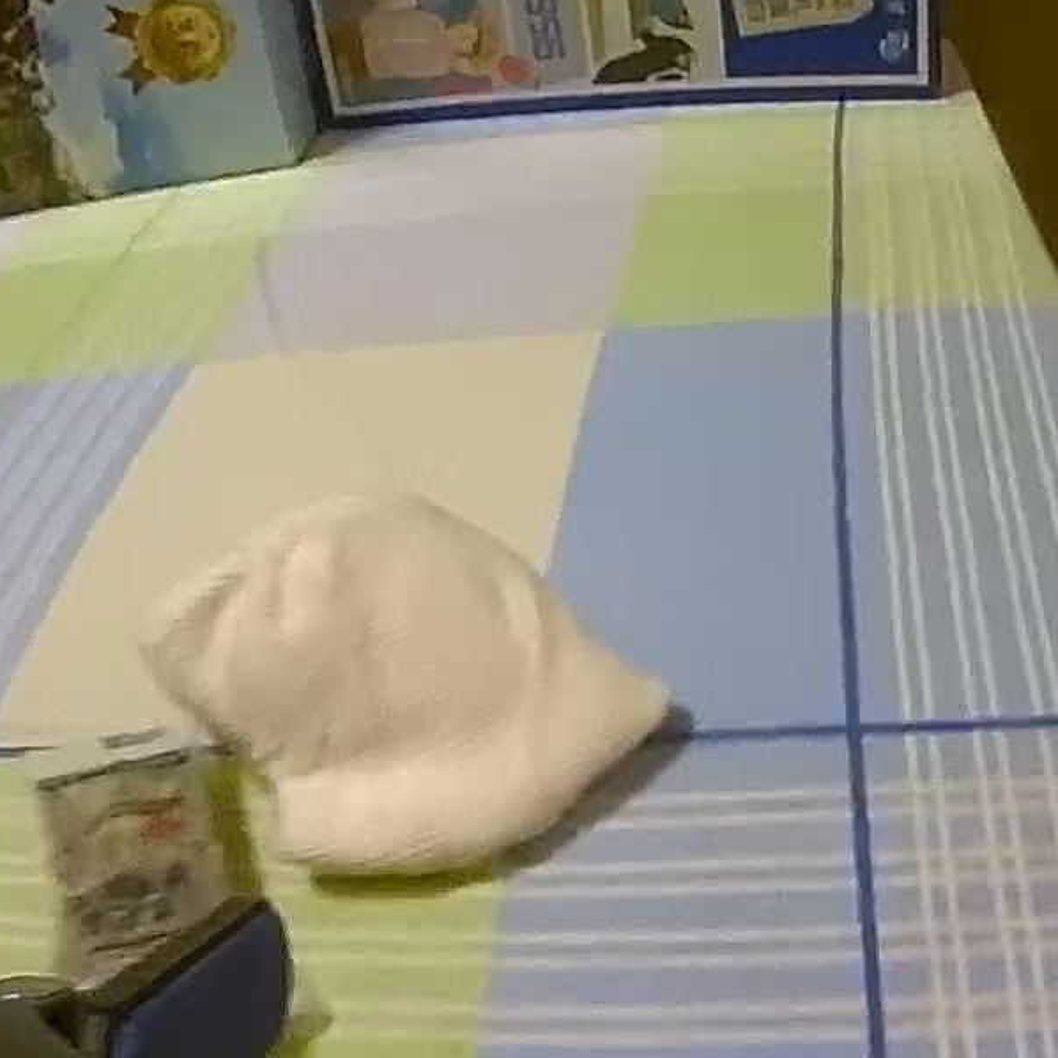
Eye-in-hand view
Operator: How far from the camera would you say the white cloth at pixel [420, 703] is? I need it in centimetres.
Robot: Estimated at 27.5 cm.
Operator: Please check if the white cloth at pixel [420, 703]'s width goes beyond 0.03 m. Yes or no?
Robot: yes
